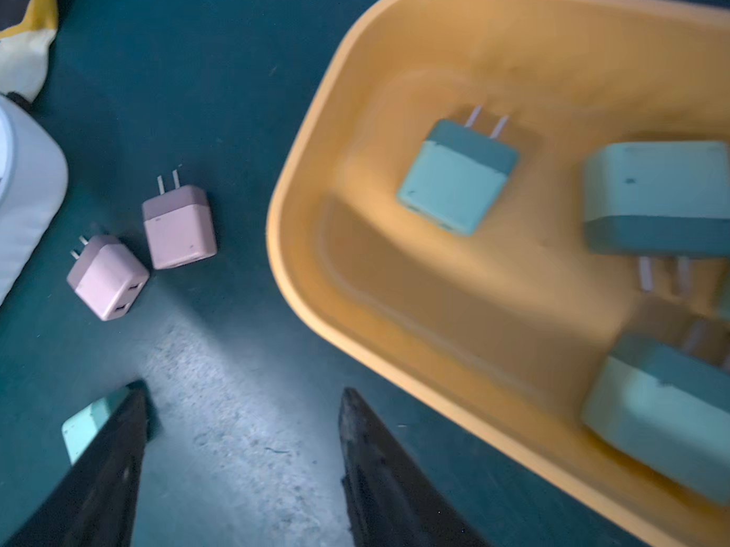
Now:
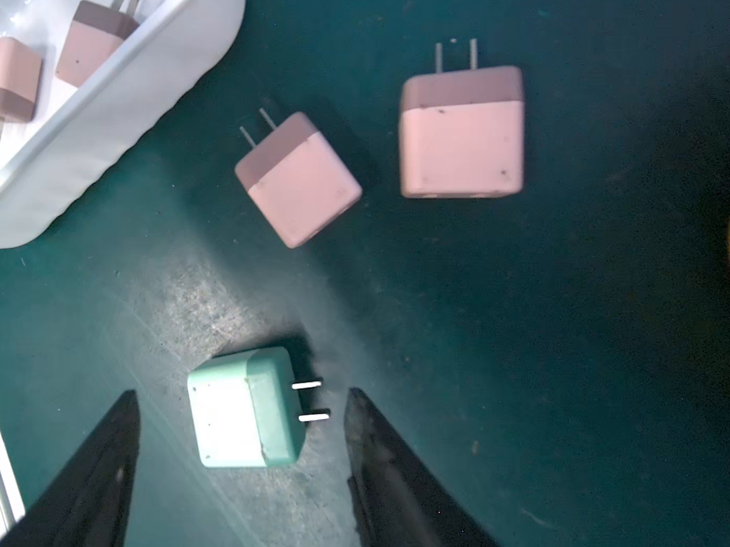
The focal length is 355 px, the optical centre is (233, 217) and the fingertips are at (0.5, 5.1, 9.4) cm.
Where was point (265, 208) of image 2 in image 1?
[86, 299]
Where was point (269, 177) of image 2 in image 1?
[85, 278]
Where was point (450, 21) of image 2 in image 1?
[170, 159]
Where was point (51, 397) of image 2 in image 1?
out of view
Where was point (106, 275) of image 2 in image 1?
[19, 371]
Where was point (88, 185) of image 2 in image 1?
out of view
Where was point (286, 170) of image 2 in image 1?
[92, 272]
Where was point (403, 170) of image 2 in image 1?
[152, 256]
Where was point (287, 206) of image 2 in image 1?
[97, 294]
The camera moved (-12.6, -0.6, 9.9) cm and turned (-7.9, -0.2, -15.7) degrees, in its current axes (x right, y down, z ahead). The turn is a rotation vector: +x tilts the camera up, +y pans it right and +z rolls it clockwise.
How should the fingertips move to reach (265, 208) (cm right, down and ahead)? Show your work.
In image 1: (86, 299)
Lens distortion: small
Without the rotation = (86, 299) rotated by (7.9, 0.2, 15.7) degrees = (80, 208)
Shift in x = 80 - 265 = -185 px
Pixels from centre = 80 - 233 = -153 px
Depth = (focal length * move right - pixels from centre * move ahead) / shift = (355 * (-12.6) - (-153) * 9.9) / (-185) = (-4473 - (-1514.7)) / (-185) = -2958.3 / (-185) = 16.0 cm
Right of the camera = (x - centre x) * depth / focal length = (265 - 233) * 16.0 / 355 = 1.4 cm
Down from the camera = (y - centre y) * depth / focal length = (208 - 217) * 16.0 / 355 = -0.4 cm
From the fingertips = (right, down, depth) - fingertips = (1.4, -0.4, 16.0) - (0.5, 5.1, 9.4) = (0.9, -5.5, 6.6) cm
Would the fingertips close on that exact spot? no
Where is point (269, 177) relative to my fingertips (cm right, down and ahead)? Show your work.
In image 1: (85, 278)
Lens distortion: small
Without the rotation = (85, 278) rotated by (7.9, 0.2, 15.7) degrees = (83, 187)
Shift in x = 83 - 269 = -186 px
Pixels from centre = 83 - 233 = -150 px
Depth = (focal length * move right - pixels from centre * move ahead) / shift = (355 * (-12.6) - (-150) * 9.9) / (-186) = (-4473 - (-1485)) / (-186) = -2988 / (-186) = 16.1 cm
Right of the camera = (x - centre x) * depth / focal length = (269 - 233) * 16.1 / 355 = 1.6 cm
Down from the camera = (y - centre y) * depth / focal length = (177 - 217) * 16.1 / 355 = -1.8 cm
From the fingertips = (right, down, depth) - fingertips = (1.6, -1.8, 16.1) - (0.5, 5.1, 9.4) = (1.1, -6.9, 6.7) cm
Would the fingertips close on that exact spot? no
